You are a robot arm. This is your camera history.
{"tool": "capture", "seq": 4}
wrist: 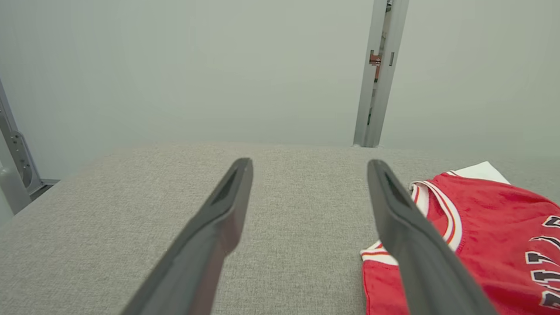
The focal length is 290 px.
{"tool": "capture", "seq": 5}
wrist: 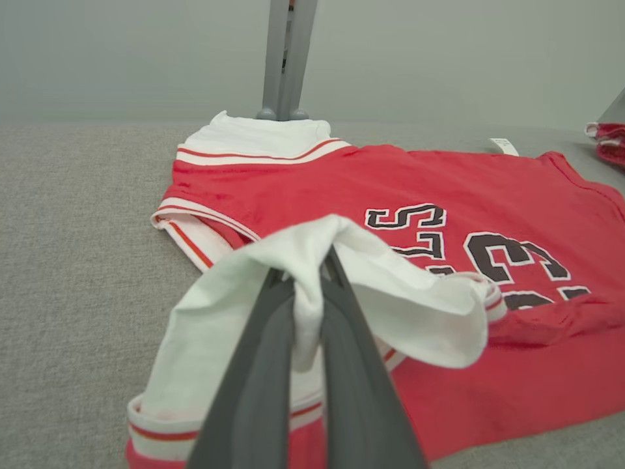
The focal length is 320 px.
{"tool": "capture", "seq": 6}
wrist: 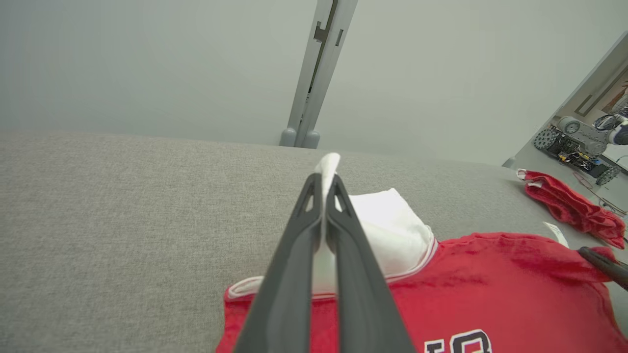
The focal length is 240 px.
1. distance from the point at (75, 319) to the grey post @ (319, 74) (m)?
0.564 m
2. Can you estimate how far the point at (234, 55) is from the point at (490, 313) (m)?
0.575 m
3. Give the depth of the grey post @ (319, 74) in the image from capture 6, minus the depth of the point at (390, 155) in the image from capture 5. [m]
0.276 m
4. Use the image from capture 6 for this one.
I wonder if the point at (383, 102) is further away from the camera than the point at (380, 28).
yes
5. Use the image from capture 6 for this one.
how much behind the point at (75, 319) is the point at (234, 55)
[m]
0.366 m
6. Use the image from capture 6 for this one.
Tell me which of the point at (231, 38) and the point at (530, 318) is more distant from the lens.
the point at (231, 38)
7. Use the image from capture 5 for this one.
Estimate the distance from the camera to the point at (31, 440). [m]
0.120 m
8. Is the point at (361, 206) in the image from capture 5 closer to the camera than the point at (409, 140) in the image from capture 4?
yes
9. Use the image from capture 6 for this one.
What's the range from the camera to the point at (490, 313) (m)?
0.216 m
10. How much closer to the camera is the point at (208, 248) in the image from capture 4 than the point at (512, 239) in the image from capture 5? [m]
0.182 m
